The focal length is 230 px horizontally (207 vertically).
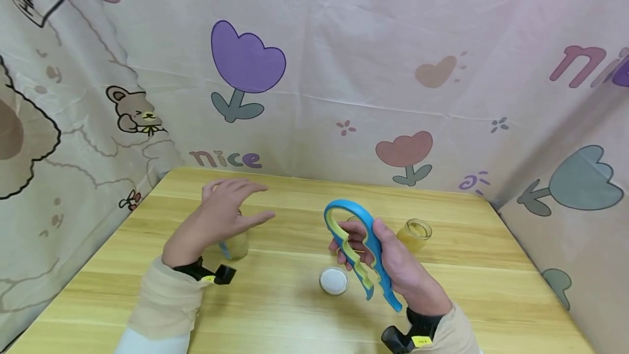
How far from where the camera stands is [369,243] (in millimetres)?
294

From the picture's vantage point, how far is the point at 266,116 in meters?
0.542

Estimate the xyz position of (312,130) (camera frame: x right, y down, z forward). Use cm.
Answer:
(-2.1, -12.6, 57.1)

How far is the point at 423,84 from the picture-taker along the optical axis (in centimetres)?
47.5

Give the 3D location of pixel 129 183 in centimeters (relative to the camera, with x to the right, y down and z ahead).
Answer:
(-44.7, 1.8, 53.2)

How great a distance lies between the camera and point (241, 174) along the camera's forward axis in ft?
2.316

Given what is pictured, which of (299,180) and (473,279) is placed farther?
(299,180)

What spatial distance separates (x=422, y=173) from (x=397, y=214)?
16.8 centimetres

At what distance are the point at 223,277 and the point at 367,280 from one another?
0.217m

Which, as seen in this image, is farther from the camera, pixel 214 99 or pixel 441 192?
pixel 441 192

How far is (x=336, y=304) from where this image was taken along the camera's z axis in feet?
1.447

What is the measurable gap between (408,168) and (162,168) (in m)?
0.715

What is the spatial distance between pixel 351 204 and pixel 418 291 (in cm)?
14.8

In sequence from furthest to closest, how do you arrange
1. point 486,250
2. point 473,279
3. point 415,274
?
1. point 486,250
2. point 473,279
3. point 415,274

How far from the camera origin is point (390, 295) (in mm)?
330

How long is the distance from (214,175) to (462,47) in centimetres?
69.8

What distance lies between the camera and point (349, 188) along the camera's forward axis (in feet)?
2.323

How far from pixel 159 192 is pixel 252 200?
0.808ft

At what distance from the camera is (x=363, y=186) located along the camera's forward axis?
71.9 cm

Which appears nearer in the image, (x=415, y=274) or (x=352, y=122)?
(x=415, y=274)

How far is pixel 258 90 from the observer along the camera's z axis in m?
0.487

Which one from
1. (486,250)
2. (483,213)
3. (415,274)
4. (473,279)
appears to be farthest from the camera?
(483,213)

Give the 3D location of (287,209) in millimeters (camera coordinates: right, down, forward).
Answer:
(-86, 98, 601)
